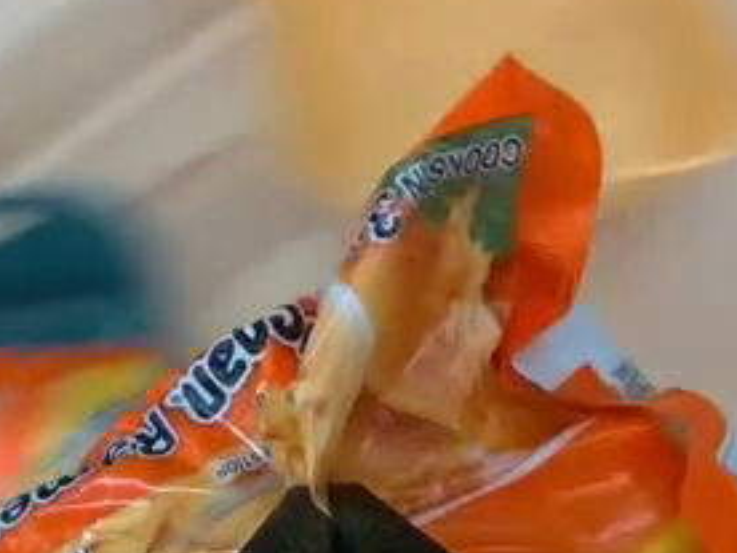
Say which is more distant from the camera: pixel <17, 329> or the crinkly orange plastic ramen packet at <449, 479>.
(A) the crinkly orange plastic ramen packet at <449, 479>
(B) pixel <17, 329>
(B)

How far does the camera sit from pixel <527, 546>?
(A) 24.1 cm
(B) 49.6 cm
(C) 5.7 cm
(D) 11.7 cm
(D)

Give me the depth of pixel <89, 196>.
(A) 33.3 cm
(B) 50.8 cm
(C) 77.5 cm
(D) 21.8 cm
(A)

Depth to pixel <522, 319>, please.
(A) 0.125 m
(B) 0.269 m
(A)

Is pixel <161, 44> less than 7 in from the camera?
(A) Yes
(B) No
(B)

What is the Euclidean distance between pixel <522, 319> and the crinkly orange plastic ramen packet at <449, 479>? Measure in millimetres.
25 mm

